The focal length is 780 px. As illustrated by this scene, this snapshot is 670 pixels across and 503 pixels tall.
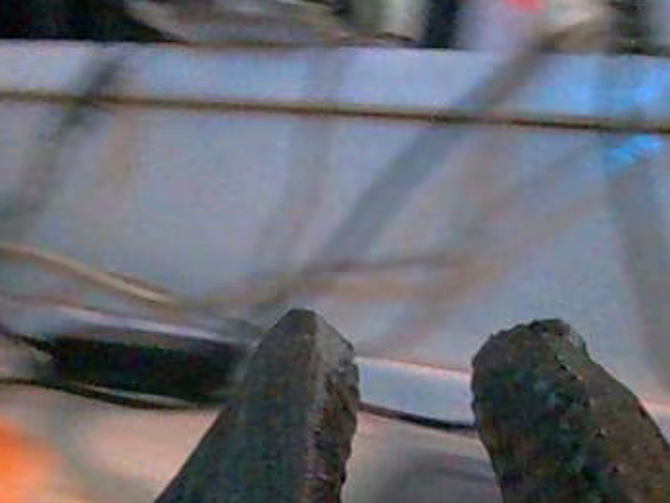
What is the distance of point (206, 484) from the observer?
0.226ft

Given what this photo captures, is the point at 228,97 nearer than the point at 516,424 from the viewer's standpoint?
No

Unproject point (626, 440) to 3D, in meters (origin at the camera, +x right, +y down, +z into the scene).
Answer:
(0.028, 0.018, 0.071)

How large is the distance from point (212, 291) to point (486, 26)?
0.267 m

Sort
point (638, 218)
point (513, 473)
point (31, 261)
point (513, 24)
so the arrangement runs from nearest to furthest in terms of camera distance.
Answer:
point (513, 473), point (638, 218), point (513, 24), point (31, 261)

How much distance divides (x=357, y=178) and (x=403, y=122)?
47mm

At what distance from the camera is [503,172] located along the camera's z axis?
471 millimetres

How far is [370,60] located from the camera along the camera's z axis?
0.499m

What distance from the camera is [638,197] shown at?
1.454 ft

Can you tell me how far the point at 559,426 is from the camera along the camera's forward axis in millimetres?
75

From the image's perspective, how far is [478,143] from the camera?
0.476 metres

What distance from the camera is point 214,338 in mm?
550

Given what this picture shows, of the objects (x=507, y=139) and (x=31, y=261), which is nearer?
(x=507, y=139)

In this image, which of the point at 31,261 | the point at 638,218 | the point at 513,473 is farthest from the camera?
the point at 31,261

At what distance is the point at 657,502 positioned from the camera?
0.211 feet

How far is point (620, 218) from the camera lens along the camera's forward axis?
448 millimetres

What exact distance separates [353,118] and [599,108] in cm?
15.8

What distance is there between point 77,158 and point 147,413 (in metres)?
0.229

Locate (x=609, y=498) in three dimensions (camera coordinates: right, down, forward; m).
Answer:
(0.024, 0.022, 0.065)

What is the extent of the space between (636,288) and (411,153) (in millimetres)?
162

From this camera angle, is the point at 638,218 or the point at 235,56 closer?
the point at 638,218

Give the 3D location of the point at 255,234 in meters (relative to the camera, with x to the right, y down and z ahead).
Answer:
(-0.056, -0.011, 0.544)

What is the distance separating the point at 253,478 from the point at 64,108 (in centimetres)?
59.2
